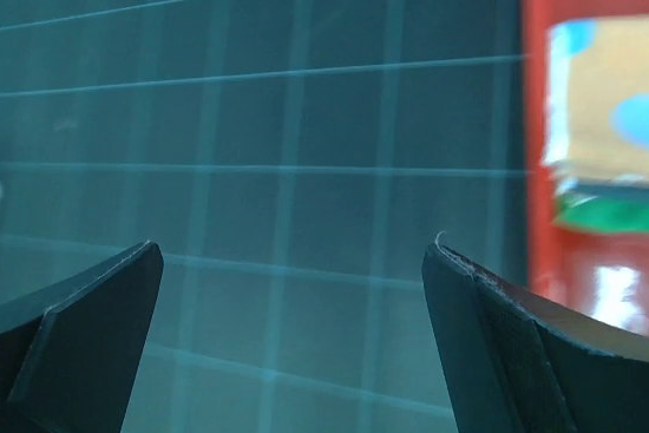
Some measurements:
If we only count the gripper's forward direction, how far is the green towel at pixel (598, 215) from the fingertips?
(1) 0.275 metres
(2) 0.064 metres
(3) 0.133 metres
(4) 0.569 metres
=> (3) 0.133 metres
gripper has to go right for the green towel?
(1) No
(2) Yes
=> (2) Yes
